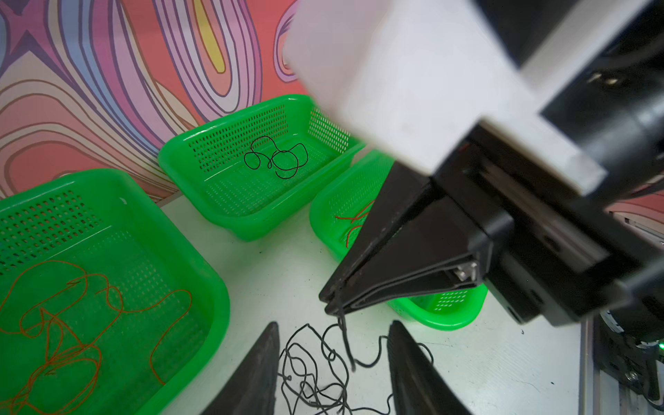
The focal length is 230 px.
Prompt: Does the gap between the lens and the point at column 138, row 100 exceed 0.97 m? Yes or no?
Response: no

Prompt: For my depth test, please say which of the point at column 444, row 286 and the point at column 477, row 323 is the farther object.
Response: point at column 477, row 323

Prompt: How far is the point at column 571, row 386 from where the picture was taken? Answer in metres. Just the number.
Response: 0.320

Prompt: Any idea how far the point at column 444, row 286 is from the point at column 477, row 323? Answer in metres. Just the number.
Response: 0.330

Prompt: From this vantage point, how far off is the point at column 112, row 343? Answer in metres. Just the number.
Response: 0.305

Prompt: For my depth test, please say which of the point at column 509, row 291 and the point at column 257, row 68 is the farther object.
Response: point at column 257, row 68

